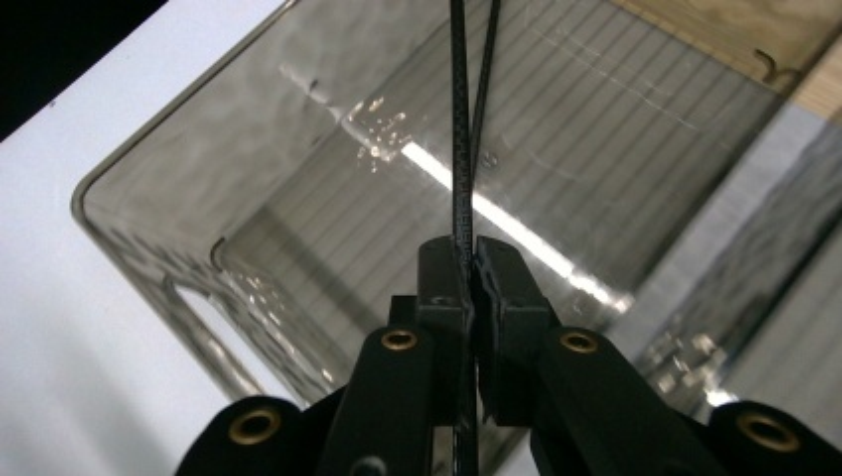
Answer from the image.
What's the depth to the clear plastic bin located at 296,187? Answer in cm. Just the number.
22.3
